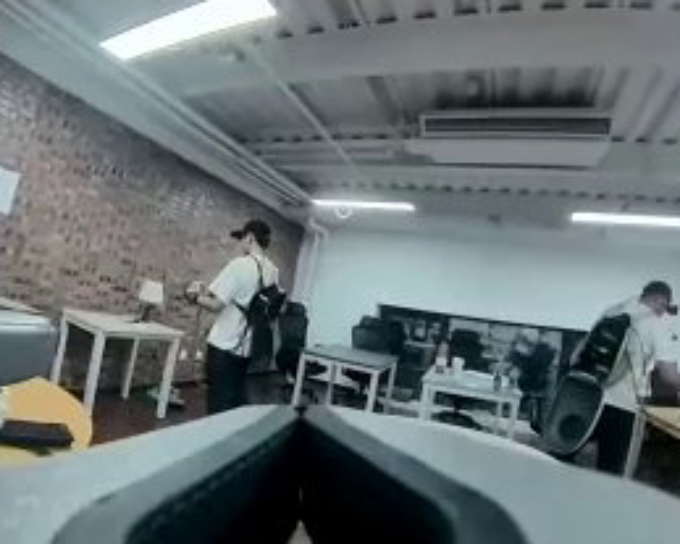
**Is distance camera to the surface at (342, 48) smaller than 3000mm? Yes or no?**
yes

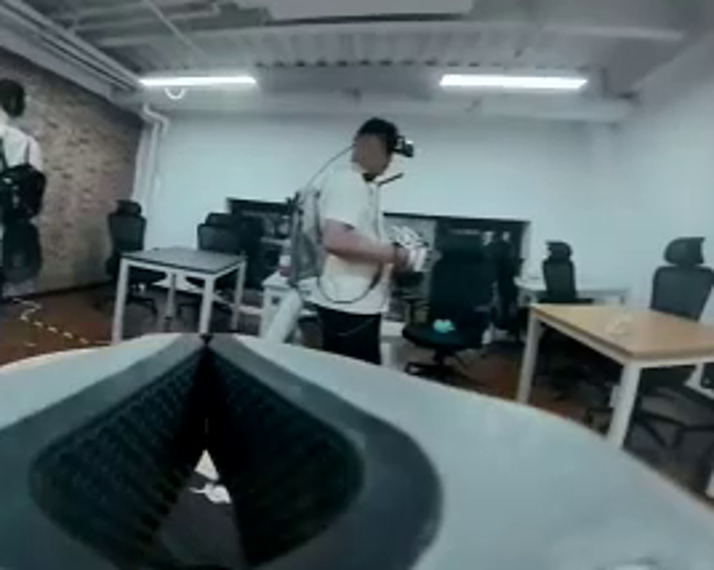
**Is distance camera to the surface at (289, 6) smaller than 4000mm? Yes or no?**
yes

